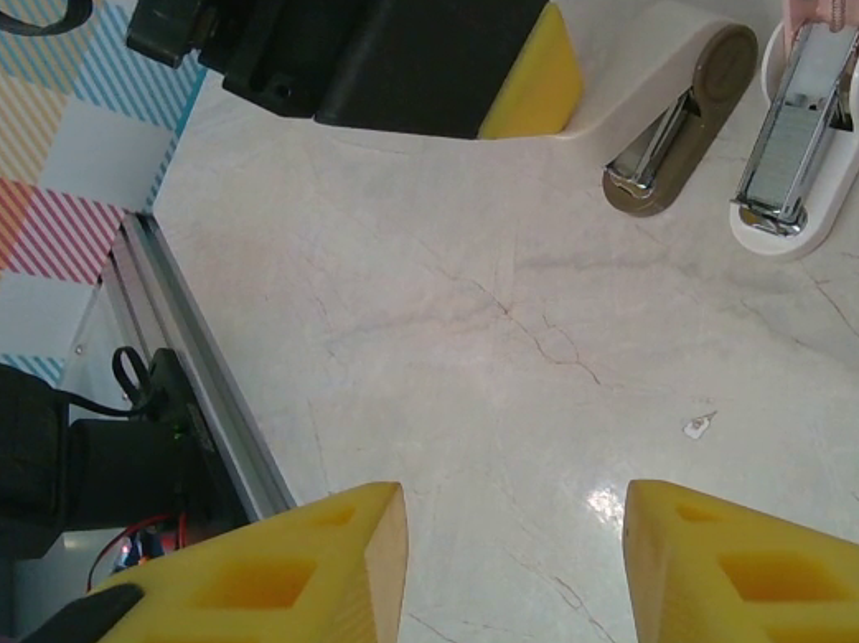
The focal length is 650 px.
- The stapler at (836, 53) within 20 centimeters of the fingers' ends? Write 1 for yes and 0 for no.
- 1
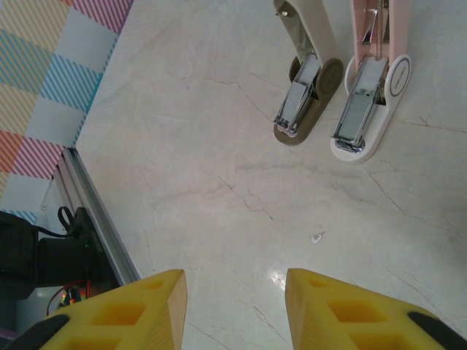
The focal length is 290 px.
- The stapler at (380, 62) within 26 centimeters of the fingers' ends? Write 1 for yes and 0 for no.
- 1
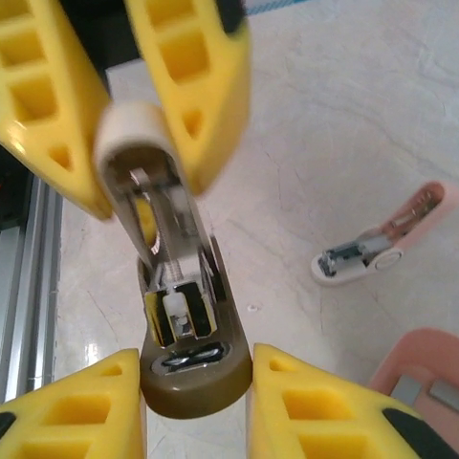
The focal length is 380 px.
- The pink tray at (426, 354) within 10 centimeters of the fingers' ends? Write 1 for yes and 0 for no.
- 0
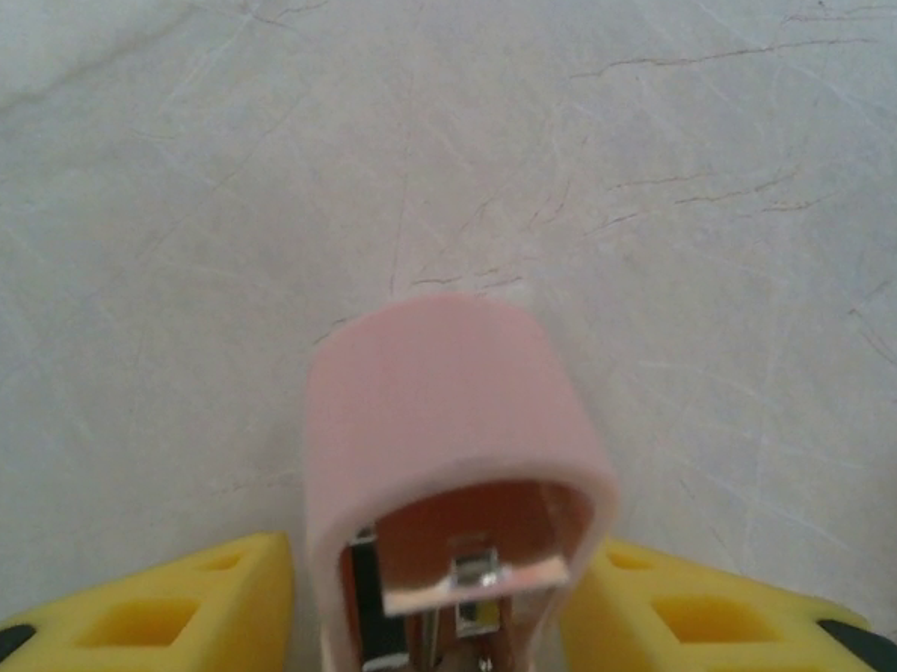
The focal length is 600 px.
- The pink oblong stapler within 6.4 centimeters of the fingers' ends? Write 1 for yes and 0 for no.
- 1
